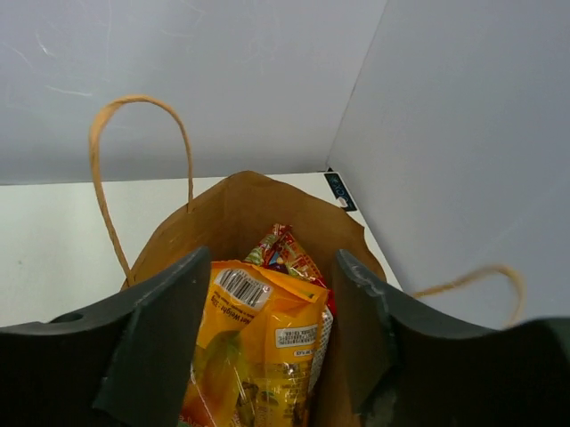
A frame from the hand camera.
**I'd like the distance from the camera to the large orange snack bag @ <258, 347>. In centimetres, please. Number only.**
25.5

**depth from camera for the surface at <287, 273>
In centimetres, please. Number only.**
30.8

**From this vantage point, how far off is the surface at <344, 199>? In centimetres, please. Number only.**
70.7

**What's the camera's distance to the red packet @ <287, 249>? In centimetres, please. Number only.**
31.7

**does the surface at <30, 294> sit closer to the lens than the surface at <394, 270> does**
yes

**Determine whether the surface at <113, 267> is positioned farther from the camera than the surface at <322, 192>.**
no

**I want to know how far the surface at <364, 169> is from the camera. In centimetres, please. Number only.**
67.4

